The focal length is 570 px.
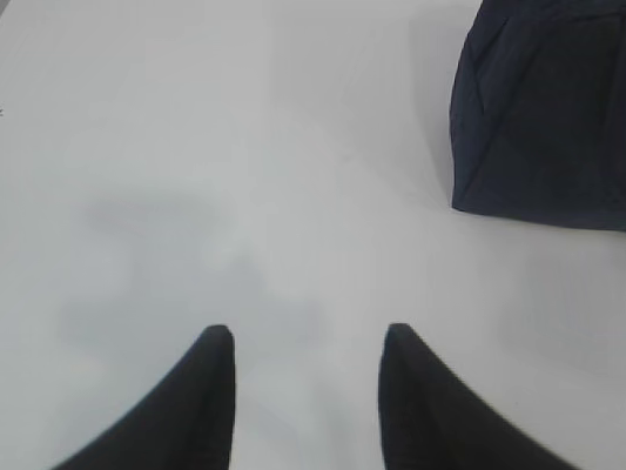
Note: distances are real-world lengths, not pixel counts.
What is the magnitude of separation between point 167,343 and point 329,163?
0.577ft

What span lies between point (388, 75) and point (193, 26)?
7.17 inches

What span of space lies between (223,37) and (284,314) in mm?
287

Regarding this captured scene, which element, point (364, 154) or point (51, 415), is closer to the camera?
point (51, 415)

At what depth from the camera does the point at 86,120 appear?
1.406ft

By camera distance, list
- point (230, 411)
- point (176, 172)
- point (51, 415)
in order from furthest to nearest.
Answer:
point (176, 172)
point (51, 415)
point (230, 411)

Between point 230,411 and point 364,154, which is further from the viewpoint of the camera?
point 364,154

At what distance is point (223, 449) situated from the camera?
4.20 inches

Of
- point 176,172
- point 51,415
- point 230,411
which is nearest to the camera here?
point 230,411

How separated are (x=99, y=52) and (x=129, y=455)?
1.550 feet

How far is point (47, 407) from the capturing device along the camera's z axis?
0.974 ft

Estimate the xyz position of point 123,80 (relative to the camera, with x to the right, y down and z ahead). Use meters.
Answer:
(-0.153, -0.125, 0.461)

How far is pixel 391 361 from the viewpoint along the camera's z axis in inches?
4.19

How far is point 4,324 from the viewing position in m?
0.322

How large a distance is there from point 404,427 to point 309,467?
0.680ft

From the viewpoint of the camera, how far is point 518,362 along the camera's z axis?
13.12 inches

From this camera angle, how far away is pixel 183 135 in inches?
16.80

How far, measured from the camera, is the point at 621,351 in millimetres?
343

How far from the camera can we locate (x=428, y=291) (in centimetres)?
35.7

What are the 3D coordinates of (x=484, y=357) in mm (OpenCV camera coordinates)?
(97, 69, 333)

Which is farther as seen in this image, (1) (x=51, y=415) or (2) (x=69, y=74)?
(2) (x=69, y=74)

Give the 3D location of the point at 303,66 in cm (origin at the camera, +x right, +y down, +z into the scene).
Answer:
(-0.8, -14.5, 49.1)

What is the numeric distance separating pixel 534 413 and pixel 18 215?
0.330 m
